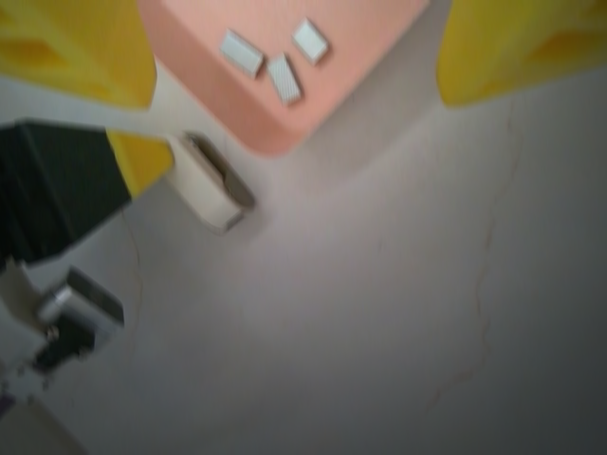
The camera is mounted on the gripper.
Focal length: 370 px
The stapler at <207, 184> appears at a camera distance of 8.7 inches.
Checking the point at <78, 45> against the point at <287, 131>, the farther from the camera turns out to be the point at <287, 131>.
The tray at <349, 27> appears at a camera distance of 7.5 inches.
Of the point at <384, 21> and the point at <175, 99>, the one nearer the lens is the point at <384, 21>.
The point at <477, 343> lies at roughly 9.2 inches from the camera.
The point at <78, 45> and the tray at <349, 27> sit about 6.2 inches from each other.
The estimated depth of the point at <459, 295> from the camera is 8.9 inches.
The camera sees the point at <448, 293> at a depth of 9.0 inches.
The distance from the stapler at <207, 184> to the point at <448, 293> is 6.3 inches.
